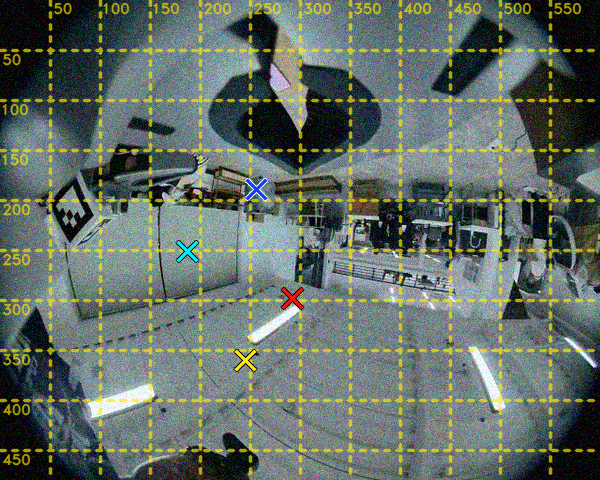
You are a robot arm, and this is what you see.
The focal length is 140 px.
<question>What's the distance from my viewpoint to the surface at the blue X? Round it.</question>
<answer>3.0 m or so.</answer>
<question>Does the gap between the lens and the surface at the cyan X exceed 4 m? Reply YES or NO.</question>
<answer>NO</answer>
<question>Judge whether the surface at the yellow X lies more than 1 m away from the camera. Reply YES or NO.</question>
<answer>YES</answer>
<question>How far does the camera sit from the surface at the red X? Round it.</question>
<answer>Somewhere near 3.6 m.</answer>
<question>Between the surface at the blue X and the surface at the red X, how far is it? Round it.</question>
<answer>Approximately 2.8 m.</answer>
